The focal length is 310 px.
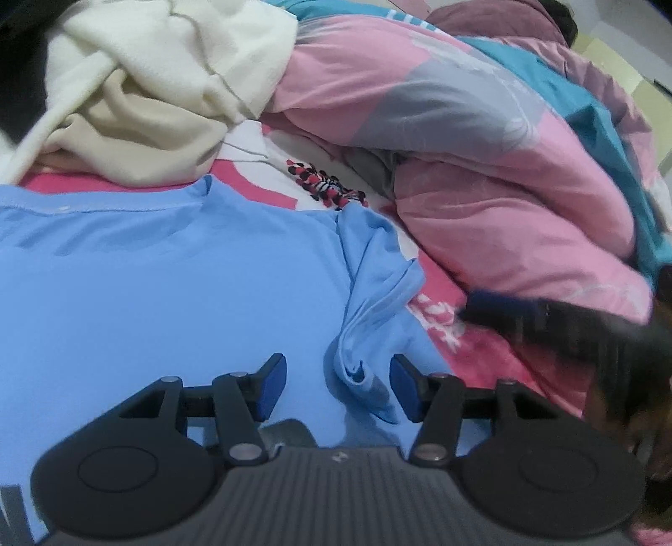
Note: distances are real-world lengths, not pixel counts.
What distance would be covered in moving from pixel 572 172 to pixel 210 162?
359 millimetres

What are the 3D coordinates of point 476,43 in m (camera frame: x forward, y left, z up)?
(0.348, -0.216, 0.382)

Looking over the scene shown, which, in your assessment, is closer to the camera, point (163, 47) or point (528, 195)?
point (163, 47)

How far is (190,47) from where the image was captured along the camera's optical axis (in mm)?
206

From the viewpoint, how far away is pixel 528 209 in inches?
10.96

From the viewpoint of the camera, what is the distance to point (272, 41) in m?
0.291

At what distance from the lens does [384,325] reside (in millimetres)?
196

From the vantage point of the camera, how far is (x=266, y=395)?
3.98 inches

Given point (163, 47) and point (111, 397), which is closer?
point (111, 397)

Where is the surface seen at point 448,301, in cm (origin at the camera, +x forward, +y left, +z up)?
(29.9, -10.9, -1.7)

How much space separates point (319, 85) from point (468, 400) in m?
0.336

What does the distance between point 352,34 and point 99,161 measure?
0.302 m

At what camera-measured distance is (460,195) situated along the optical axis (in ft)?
1.015

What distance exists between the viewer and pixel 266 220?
0.220 m

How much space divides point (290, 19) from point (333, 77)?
0.526 feet

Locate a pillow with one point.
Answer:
(496,21)

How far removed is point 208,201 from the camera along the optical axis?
19.9cm

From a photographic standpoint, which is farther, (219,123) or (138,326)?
(219,123)
